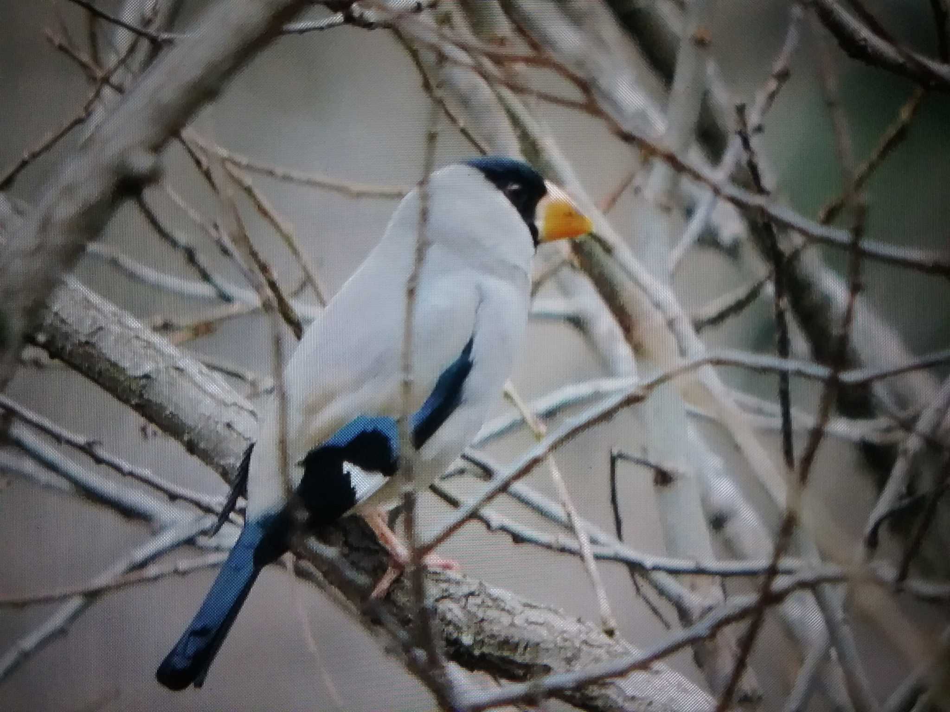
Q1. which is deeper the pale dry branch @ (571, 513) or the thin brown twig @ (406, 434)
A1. The pale dry branch

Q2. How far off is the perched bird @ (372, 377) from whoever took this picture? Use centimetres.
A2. 53.3 centimetres

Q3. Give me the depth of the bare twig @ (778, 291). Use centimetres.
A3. 49.2 centimetres

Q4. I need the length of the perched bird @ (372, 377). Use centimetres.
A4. 21.5 centimetres

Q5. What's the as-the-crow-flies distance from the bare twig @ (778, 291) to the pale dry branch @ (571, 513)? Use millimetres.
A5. 104 millimetres

